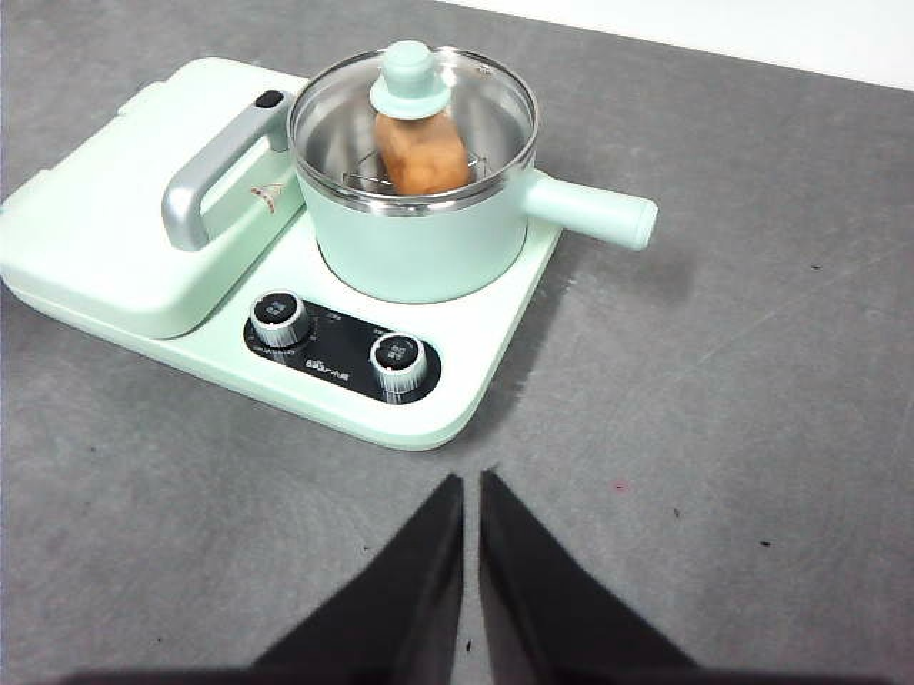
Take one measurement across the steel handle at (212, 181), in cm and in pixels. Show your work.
Physical size ≈ 13.0 cm
Opposite edges: (168, 234), (289, 93)
Apparent size = √((289 − 168)² + (234 − 93)²) = 186 px
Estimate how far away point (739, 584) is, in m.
0.374
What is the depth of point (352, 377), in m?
0.393
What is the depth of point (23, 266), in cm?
41.7
